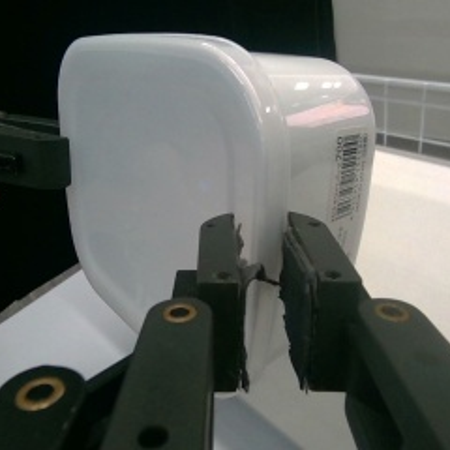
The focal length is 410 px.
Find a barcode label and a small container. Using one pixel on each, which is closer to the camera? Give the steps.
Barcode label: at (353, 143), depth ≈ 14.9 cm
Small container: at (214, 130), depth ≈ 11.6 cm
Comparison: 11.6 < 14.9
Closer: small container
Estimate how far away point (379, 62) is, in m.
1.681
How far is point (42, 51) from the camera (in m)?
1.016
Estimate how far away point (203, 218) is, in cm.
14.3
